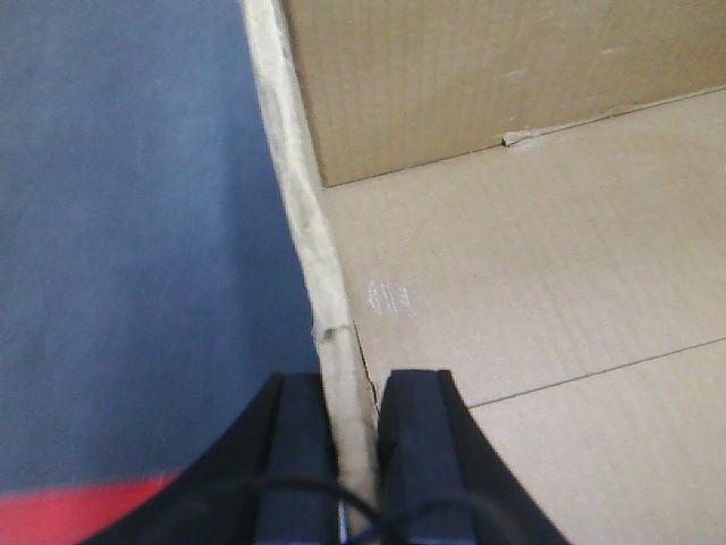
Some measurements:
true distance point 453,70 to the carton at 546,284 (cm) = 12
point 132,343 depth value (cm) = 43
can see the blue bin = no
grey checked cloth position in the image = not in view
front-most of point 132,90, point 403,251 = point 403,251
